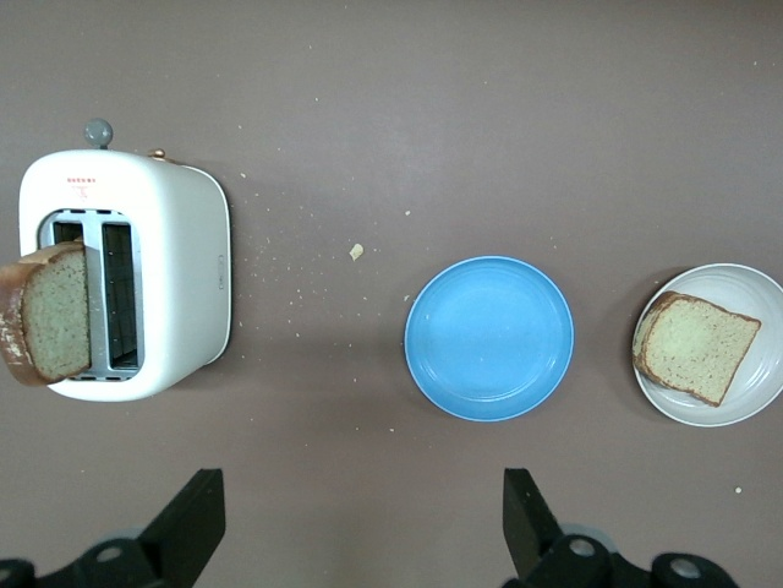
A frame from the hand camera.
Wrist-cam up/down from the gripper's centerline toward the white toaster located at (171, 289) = Up.
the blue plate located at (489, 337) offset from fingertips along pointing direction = 40.7 cm.
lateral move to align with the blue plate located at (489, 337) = 12.3 cm right.
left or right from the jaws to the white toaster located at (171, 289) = Left.
